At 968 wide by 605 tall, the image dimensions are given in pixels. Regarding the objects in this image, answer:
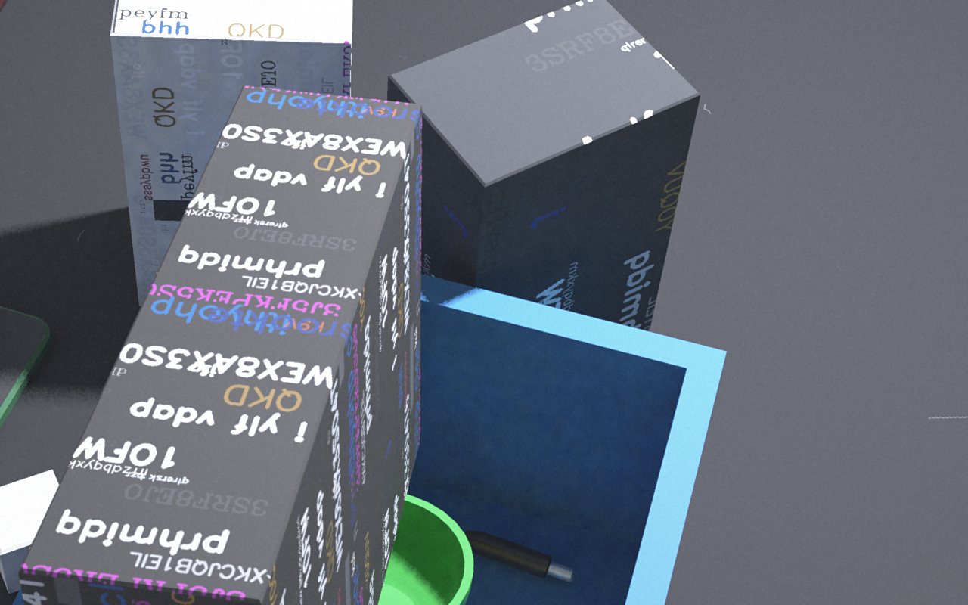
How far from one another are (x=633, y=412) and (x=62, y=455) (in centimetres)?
24.4

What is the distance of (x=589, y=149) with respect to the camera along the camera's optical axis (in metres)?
0.692

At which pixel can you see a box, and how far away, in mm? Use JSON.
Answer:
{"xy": [553, 162], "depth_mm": 685}

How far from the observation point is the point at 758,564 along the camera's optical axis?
2.532ft

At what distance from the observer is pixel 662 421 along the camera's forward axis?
70.8cm

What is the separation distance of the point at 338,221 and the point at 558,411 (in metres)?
0.194

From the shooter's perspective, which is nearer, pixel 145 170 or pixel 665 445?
pixel 665 445

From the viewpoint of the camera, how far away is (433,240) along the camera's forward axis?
0.728 m

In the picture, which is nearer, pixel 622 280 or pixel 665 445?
pixel 665 445

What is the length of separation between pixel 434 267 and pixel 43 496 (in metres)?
0.177

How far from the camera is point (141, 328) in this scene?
20.17 inches

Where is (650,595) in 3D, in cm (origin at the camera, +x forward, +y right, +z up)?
(61.8, 5.5, -9.6)

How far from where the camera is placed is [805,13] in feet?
3.277

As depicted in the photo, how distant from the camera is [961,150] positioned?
3.081 feet

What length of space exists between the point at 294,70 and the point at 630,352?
0.568ft

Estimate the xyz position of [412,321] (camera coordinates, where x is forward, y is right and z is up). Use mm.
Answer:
(639, -24, -6)

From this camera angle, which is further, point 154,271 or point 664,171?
point 154,271

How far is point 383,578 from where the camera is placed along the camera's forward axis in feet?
2.104
